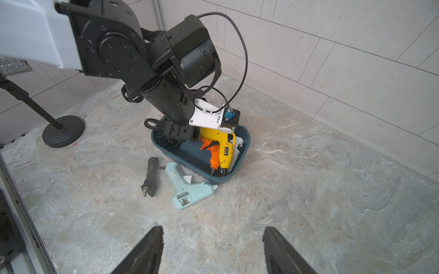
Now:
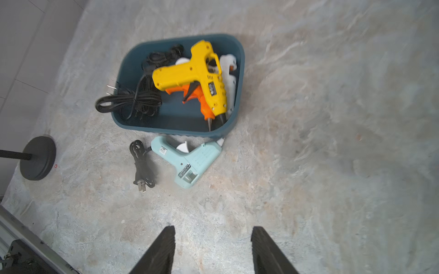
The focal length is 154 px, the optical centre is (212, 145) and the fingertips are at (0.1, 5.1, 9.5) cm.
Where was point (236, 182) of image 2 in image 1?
[215, 221]
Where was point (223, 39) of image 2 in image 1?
[241, 128]
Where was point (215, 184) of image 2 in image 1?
[199, 216]
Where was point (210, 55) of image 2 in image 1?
[231, 133]
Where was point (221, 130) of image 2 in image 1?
[219, 179]
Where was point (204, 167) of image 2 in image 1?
[197, 199]
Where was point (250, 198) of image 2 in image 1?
[220, 237]
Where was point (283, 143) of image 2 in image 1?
[255, 207]
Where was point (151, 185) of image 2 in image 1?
[151, 195]
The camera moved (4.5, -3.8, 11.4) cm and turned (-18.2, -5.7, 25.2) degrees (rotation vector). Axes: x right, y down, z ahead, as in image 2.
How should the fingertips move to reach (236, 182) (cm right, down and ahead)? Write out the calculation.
Same point in image 1: (215, 221)
Lens distortion: small, but non-square pixels can throw off triangulation
Depth ≈ 27.3 cm
Right of the camera ≈ 4.2 cm
Down from the camera ≈ 6.2 cm
From the fingertips = (right, down, depth) − fingertips = (4.2, 6.2, 27.3) − (0.1, 5.1, 9.5) = (4.1, 1.1, 17.8) cm
Between the fingers? no
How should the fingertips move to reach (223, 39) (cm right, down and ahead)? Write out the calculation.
Same point in image 1: (241, 128)
Lens distortion: small, but non-square pixels can throw off triangulation
Depth ≈ 25.3 cm
Right of the camera ≈ 1.8 cm
Down from the camera ≈ -16.2 cm
From the fingertips = (right, down, depth) − fingertips = (1.8, -16.2, 25.3) − (0.1, 5.1, 9.5) = (1.7, -21.3, 15.8) cm
Between the fingers? no
